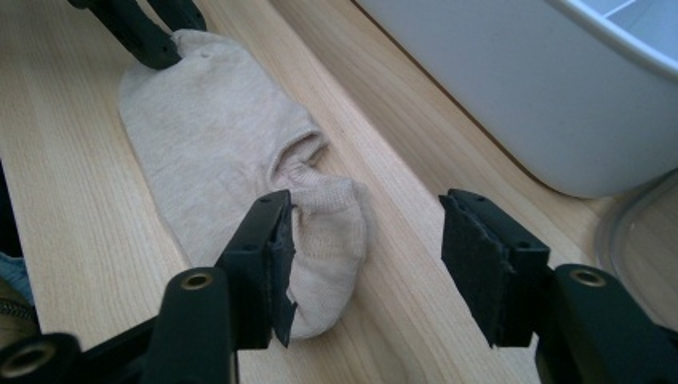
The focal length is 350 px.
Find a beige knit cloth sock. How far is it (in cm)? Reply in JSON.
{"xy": [227, 140], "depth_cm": 18.2}
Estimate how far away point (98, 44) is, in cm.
21.7
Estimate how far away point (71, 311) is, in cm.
14.8
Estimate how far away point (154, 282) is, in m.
0.153
